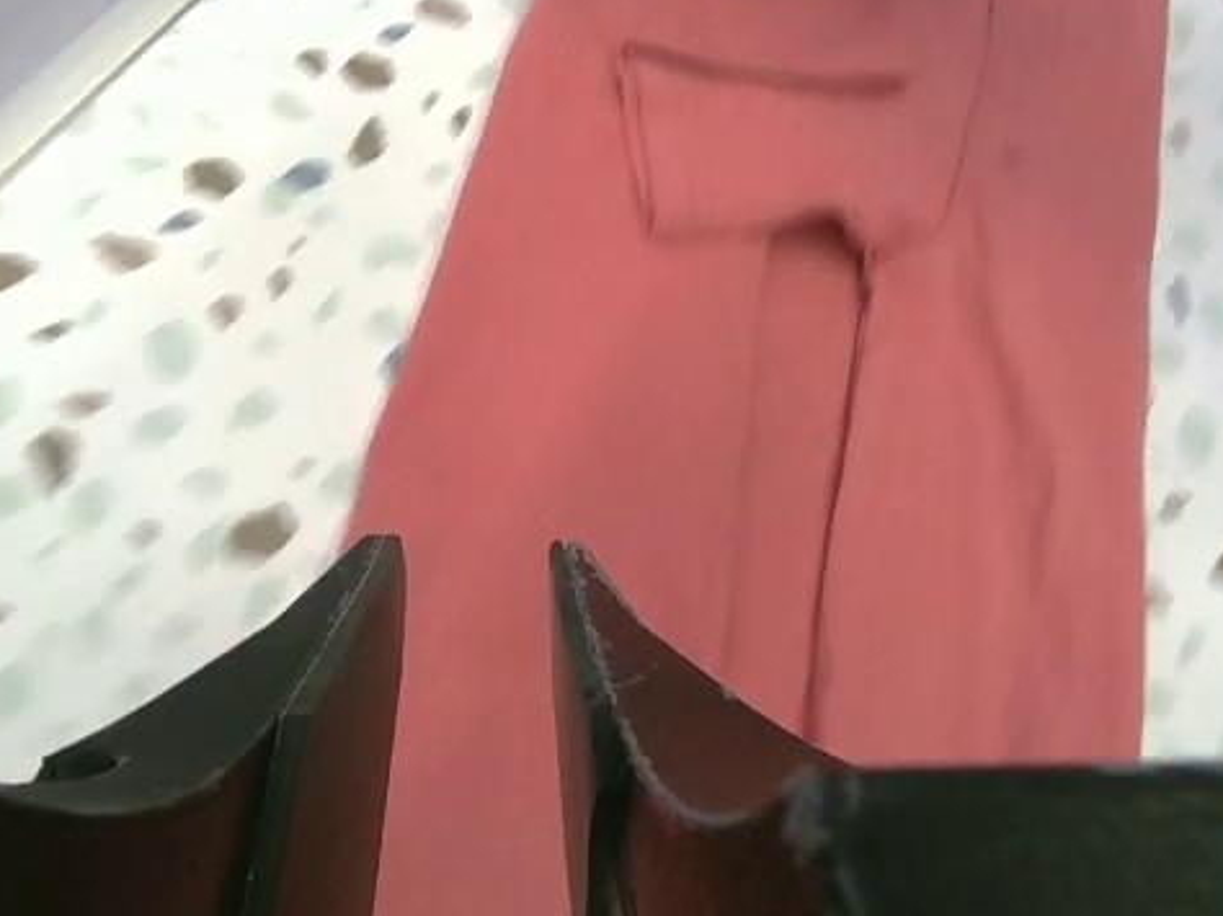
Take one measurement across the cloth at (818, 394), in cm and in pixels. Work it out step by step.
Real size ≈ 26.3 cm
Edges: (400, 374), (1145, 411)
Size in pixels = √((1145 - 400)² + (411 - 374)²) = 746 px
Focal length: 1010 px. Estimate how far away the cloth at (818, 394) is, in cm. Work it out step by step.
Distance = focal length × real size / size in pixels = 1010 × 26.3 / 746 = 35.6 cm
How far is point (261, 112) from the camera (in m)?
0.355
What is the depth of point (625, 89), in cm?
37.4
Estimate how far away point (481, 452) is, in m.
0.320
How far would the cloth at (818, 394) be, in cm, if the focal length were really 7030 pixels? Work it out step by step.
Distance = focal length × real size / size in pixels = 7030 × 26.3 / 746 = 247.8 cm
